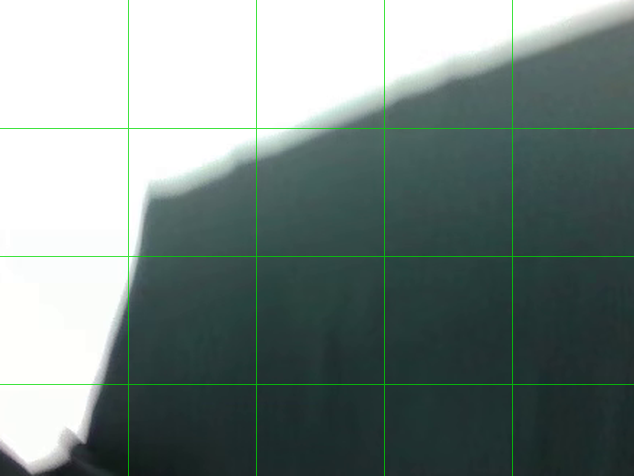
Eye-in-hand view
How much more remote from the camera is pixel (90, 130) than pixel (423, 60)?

It's 31.5 cm farther away.

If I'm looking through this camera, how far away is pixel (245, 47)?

Maybe 63.7 cm.

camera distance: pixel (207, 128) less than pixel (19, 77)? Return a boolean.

true

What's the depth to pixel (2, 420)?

70.6 cm or so.

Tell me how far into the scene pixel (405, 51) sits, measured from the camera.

It's about 49.4 cm away.

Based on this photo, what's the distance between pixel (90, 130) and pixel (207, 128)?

roughly 20.2 cm

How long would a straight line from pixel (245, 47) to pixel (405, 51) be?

Approximately 17.8 cm.

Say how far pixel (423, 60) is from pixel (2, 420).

approx 45.3 cm

